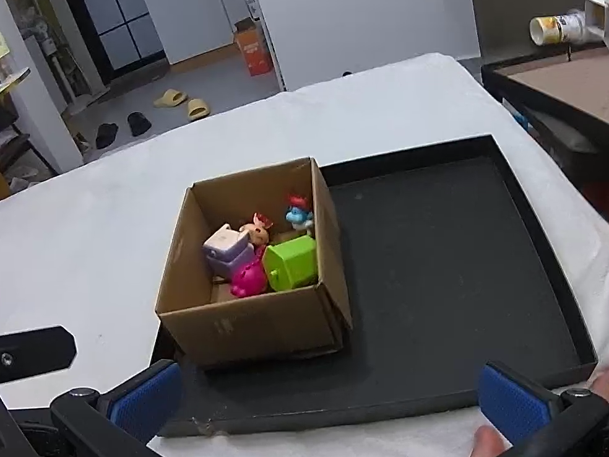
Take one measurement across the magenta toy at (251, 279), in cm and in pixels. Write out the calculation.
Actual size ≈ 4.3 cm
Edge pixels: (230, 290), (266, 272)
Size in pixels = √((266 - 230)² + (290 - 272)²) = 40 px
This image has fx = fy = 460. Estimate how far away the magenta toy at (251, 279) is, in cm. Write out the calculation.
Distance from the camera = focal length × actual size / size in pixels = 460 × 4.3 / 40 = 49.5 cm
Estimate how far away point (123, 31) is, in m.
3.092
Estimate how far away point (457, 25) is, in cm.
172.5
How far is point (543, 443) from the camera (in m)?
0.068
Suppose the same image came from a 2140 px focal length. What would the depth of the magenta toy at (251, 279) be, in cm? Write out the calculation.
Distance from the camera = focal length × actual size / size in pixels = 2140 × 4.3 / 40 = 230.1 cm
